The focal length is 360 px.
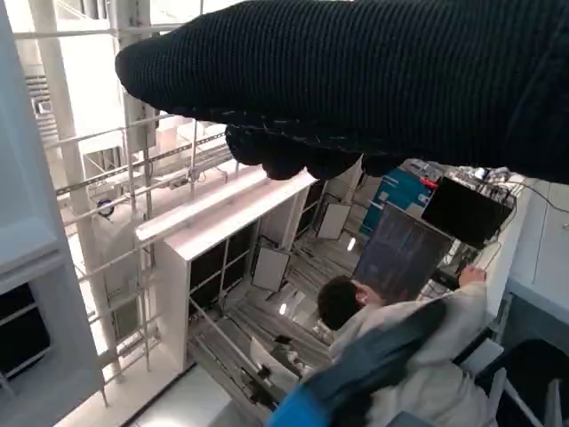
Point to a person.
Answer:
[436,384]

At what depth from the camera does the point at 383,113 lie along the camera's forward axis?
61 mm

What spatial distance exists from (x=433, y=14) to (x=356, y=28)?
0.47 inches

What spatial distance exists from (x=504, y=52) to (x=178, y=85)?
59mm

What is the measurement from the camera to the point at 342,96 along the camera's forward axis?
0.205ft

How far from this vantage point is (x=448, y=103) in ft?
0.184

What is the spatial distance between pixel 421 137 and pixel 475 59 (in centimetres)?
1.4

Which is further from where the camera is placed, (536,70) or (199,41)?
(199,41)

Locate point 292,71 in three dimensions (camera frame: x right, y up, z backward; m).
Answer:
(0.002, 0.025, -0.064)

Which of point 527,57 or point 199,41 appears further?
point 199,41

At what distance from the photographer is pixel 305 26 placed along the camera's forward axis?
62 mm

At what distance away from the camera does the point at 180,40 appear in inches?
2.90

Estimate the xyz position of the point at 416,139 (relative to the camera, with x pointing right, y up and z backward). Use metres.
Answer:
(0.023, 0.013, -0.061)

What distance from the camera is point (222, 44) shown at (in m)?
0.069

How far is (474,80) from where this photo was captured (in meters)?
0.053

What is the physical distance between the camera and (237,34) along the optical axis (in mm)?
67
